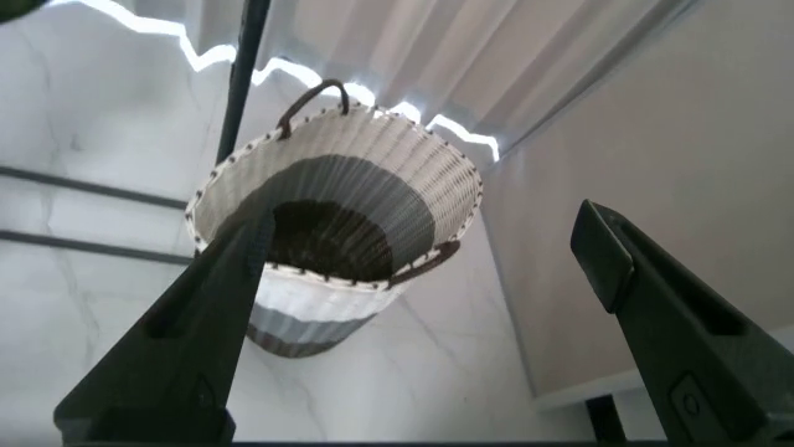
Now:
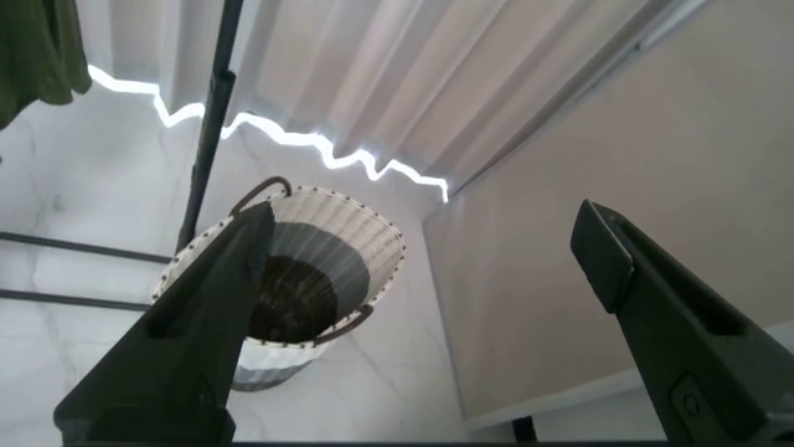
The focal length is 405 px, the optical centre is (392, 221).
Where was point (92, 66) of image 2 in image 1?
[111, 2]
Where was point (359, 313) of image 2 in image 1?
[438, 252]
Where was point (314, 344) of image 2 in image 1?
[389, 285]
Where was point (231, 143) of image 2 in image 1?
[264, 89]
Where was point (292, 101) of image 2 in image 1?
[331, 43]
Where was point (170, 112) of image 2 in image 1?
[198, 53]
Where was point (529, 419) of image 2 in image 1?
[608, 399]
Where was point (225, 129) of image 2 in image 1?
[257, 73]
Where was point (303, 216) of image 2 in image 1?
[358, 147]
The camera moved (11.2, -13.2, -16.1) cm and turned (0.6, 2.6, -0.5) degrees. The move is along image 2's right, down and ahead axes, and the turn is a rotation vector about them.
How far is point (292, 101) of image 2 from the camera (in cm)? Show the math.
In image 1: (331, 43)
Lens distortion: small
With the camera's turn undone = (331, 43) rotated by (-0.6, -2.6, 0.5) degrees = (314, 46)
Parallax in y = 46 - 101 = -55 px
Pixels from centre = 46 - 221 = -175 px
Depth = (focal length * move down - pixels from centre * move ahead) / parallax = (405 * (-13.2) - (-175) * (-16.1)) / (-55) = (-5346 - 2817.5) / (-55) = -8163.5 / (-55) = 148.4 cm
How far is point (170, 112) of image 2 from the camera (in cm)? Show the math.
In image 1: (198, 53)
Lens distortion: small
With the camera's turn undone = (198, 53) rotated by (-0.6, -2.6, 0.5) degrees = (177, 52)
Parallax in y = 52 - 112 = -60 px
Pixels from centre = 52 - 221 = -169 px
Depth = (focal length * move down - pixels from centre * move ahead) / parallax = (405 * (-13.2) - (-169) * (-16.1)) / (-60) = (-5346 - 2720.9) / (-60) = -8066.9 / (-60) = 134.4 cm
